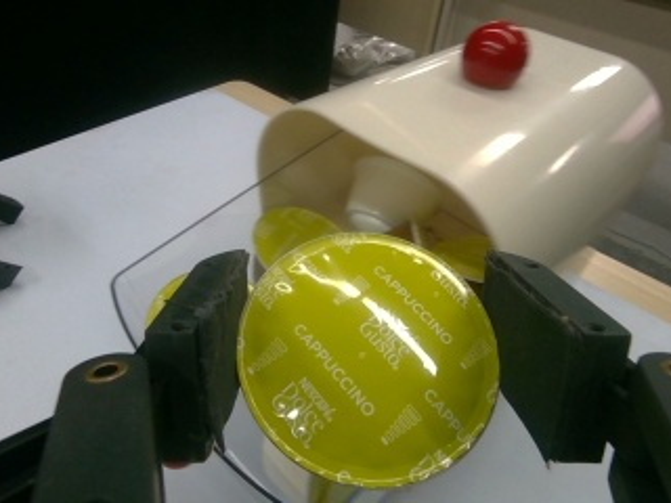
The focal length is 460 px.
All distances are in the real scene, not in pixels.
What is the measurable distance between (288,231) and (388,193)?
54 millimetres

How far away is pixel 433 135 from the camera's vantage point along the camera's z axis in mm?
151

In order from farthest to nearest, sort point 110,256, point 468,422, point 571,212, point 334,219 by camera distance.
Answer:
point 110,256, point 334,219, point 571,212, point 468,422

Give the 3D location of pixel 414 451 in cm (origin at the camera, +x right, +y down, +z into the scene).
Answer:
(1.4, 3.6, 8.2)

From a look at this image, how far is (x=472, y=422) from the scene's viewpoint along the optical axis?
0.277 ft

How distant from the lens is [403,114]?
16.0 cm

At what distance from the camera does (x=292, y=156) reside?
20.9 cm

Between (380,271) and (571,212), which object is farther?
(571,212)

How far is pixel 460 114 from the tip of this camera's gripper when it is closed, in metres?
0.085

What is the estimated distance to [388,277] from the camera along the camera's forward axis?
0.095 metres

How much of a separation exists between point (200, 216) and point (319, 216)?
0.242m

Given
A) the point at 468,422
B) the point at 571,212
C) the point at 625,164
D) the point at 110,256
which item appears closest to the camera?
the point at 468,422

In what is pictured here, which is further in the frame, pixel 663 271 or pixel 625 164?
pixel 663 271

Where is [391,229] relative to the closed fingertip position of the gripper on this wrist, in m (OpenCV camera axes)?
(0.021, -0.017, 0.112)

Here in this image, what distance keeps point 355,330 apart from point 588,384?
4.0 centimetres

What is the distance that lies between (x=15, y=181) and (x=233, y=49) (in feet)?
2.556

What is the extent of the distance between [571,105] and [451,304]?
0.130m

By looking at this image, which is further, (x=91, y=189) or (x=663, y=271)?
(x=663, y=271)

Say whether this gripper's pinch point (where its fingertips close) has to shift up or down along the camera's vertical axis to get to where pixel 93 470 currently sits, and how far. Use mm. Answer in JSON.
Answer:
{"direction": "down", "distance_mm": 17}

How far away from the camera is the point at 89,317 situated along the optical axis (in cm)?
34.2

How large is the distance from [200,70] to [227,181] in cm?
70.5

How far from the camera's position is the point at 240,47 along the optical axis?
1.113m

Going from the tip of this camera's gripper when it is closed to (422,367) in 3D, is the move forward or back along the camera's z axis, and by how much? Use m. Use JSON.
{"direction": "back", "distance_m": 0.025}

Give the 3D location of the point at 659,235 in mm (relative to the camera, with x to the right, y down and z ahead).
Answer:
(990, -48, 1409)

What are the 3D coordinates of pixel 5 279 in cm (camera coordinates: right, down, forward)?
(-25.5, 2.2, 34.2)

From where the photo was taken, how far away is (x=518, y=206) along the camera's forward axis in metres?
0.143

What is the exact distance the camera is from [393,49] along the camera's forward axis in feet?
7.323
